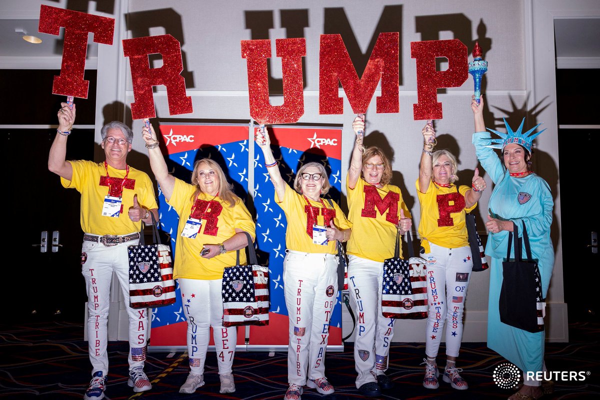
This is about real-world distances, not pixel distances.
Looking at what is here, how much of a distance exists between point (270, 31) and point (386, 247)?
2.86m

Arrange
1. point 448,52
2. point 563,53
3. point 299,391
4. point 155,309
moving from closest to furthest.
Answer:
point 299,391 → point 448,52 → point 155,309 → point 563,53

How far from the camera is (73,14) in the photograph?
3033 mm

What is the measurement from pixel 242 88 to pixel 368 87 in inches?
66.6

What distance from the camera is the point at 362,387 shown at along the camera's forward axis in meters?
2.83

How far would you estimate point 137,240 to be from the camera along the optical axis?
293 centimetres

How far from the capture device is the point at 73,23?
303cm

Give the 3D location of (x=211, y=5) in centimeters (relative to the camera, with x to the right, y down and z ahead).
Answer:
(-97, -214, 450)

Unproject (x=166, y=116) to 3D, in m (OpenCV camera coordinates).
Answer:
(-1.44, -0.91, 4.42)

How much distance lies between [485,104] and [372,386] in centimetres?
322

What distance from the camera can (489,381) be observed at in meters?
3.06

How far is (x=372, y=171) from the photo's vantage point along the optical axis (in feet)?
9.77

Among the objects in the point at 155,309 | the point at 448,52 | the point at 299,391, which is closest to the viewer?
the point at 299,391

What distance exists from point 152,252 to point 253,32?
280 centimetres

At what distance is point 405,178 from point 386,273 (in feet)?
6.00

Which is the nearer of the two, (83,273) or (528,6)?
(83,273)

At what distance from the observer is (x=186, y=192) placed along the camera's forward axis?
2.92 meters

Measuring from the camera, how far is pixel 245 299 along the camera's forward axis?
108 inches

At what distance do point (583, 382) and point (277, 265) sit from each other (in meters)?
2.60

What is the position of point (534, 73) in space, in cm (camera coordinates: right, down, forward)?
(253, -136, 441)

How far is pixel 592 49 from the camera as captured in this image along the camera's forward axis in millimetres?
5102

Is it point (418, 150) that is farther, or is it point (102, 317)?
point (418, 150)

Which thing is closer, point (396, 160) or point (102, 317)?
point (102, 317)
